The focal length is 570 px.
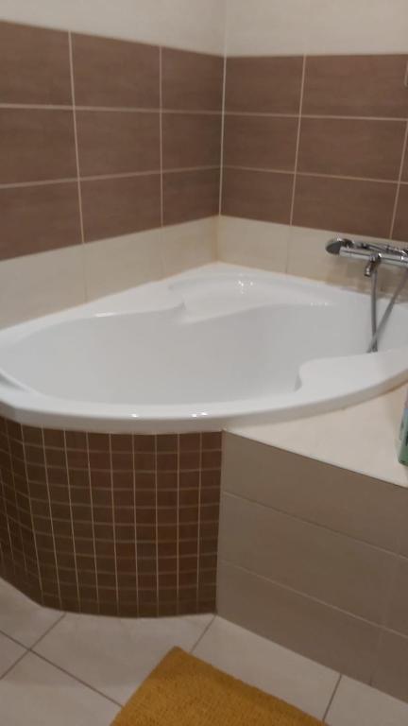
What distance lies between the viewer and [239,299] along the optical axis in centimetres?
212

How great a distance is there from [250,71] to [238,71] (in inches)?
2.1

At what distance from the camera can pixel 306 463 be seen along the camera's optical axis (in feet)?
3.85

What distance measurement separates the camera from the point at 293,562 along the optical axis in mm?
1271

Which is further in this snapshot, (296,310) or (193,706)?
(296,310)

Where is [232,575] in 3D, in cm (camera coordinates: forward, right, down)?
(137, 7, 51)

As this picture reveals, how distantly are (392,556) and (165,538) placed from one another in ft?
1.68

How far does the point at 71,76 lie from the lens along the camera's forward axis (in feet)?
5.07

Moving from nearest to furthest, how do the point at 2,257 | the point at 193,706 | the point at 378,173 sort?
the point at 193,706 → the point at 2,257 → the point at 378,173

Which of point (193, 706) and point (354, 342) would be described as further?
point (354, 342)

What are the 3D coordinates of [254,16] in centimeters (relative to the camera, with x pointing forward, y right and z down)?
(198, 18, -121)

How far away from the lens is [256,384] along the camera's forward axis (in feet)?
6.88

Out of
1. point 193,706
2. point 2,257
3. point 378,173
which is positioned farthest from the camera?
point 378,173

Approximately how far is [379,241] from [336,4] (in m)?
0.77

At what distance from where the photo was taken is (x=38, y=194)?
61.4 inches

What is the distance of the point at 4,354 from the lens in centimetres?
150

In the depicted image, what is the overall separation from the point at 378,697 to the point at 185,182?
169 cm

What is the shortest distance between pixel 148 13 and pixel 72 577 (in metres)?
1.63

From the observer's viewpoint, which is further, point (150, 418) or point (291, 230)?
point (291, 230)

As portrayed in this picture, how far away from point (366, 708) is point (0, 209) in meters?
1.47

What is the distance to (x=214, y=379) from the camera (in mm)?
2020

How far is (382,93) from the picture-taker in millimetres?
1812

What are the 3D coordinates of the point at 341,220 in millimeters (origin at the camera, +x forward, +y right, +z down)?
(2025, 492, -509)
